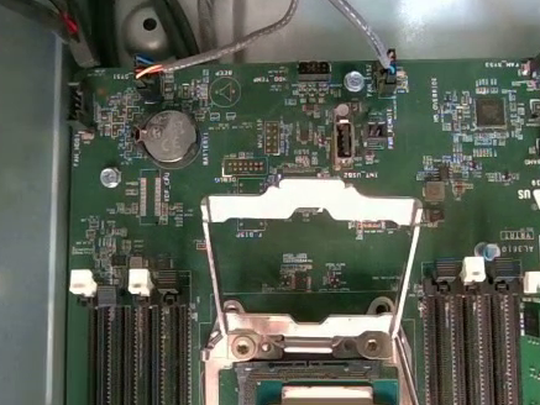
When you look at this photo, can you tell me which of the two, the surface at [63, 394] or the cpu cover near [312, 200], is positioned farther away from the camera that took it? Answer: the surface at [63, 394]
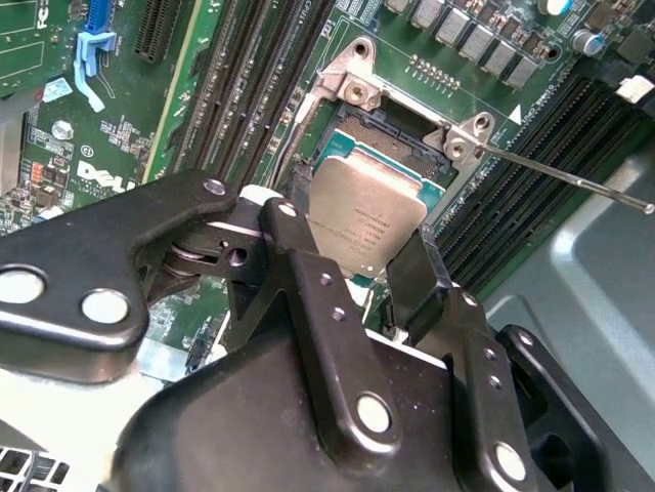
When you look at this photo, can you tell me which of the two, the cpu near [366, 216] or the surface at [364, 401], is positioned farther away from the camera that took it? Answer: the cpu near [366, 216]
